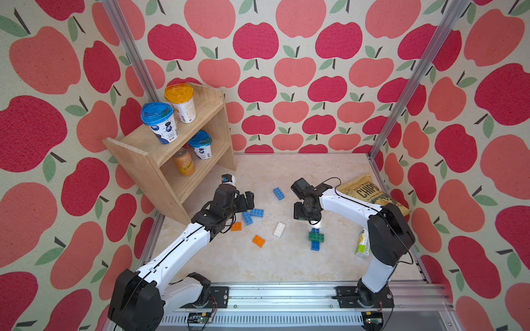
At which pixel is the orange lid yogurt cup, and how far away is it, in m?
(180, 94), 0.663 m
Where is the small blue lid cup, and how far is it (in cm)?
(201, 142), 84.9 cm
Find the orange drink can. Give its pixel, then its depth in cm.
(184, 163), 79.9 cm
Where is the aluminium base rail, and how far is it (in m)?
(416, 311), 0.748 m
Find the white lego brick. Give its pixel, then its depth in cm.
(278, 231), 91.1 cm
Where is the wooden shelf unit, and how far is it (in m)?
(175, 175), 0.858 m
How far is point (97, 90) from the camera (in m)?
0.65
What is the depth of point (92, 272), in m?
0.65
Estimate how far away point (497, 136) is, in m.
0.59
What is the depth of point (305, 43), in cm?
83.0
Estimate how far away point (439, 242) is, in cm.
77.8
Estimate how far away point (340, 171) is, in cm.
115.8
